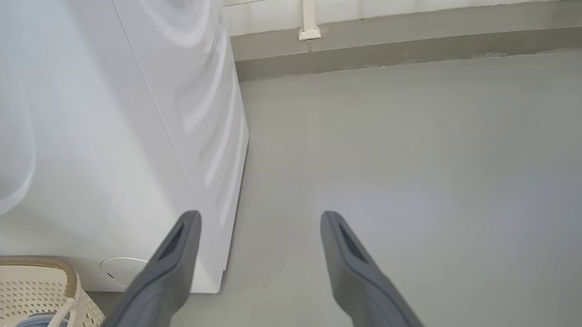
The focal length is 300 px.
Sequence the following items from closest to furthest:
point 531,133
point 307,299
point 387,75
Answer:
point 307,299 → point 531,133 → point 387,75

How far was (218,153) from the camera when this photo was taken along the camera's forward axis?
18.28 inches

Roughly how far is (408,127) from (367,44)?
0.333m

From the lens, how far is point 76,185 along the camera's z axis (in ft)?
0.887

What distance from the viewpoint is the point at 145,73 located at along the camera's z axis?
0.252 m

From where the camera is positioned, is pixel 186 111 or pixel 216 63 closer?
pixel 186 111

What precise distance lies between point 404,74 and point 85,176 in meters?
0.858

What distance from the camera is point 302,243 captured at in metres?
0.506

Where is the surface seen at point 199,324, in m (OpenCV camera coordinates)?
(-0.131, 0.231, 0.414)

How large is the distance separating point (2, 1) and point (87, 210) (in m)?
0.205

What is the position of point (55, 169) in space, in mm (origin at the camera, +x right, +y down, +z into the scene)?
(-222, 6, 257)

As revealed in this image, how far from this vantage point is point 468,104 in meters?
0.759

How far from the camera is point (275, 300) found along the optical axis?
1.429ft

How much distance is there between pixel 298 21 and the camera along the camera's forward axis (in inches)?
40.04

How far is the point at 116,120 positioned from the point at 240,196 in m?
0.394

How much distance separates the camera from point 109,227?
1.038ft

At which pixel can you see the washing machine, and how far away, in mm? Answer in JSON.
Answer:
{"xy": [104, 104], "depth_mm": 212}
